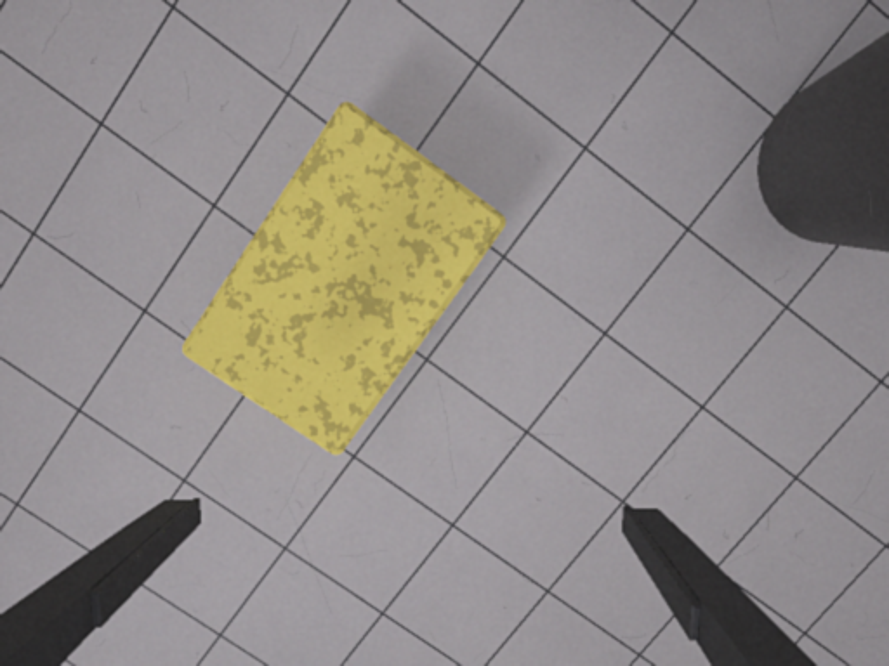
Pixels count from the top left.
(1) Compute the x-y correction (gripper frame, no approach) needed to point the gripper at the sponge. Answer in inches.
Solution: left 0.9 and up 2.3
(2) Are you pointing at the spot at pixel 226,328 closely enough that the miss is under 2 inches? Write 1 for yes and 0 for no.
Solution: 0
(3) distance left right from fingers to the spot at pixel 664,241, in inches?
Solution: right 3.4
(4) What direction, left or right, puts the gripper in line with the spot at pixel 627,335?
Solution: right
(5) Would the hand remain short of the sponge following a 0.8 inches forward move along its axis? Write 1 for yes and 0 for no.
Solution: 1
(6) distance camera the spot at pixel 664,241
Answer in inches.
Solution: 7.4
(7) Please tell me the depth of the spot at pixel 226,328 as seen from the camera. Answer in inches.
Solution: 6.5
